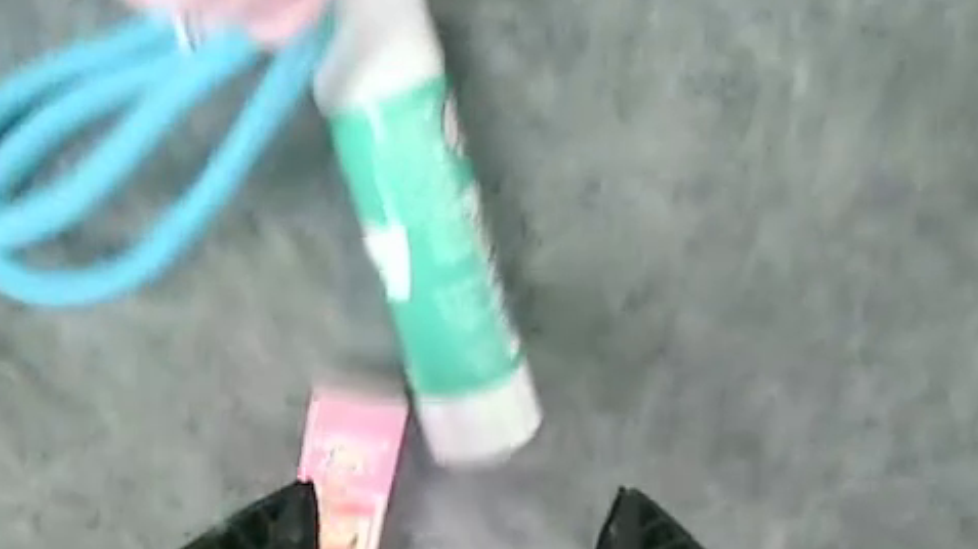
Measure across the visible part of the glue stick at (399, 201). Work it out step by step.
Real size ~ 2.0 cm
Edge pixels: (356, 213), (475, 181)
Apparent size = sqrt((475 - 356)**2 + (213 - 181)**2) = 123 px
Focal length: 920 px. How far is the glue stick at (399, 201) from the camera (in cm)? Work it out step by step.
Distance = focal length * real size / apparent size = 920 * 2.0 / 123 = 15.0 cm
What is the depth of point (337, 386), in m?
0.173
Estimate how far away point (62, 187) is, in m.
0.140
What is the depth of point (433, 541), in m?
0.184
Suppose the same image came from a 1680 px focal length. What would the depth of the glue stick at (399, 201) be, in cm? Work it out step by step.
Distance = focal length * real size / apparent size = 1680 * 2.0 / 123 = 27.3 cm
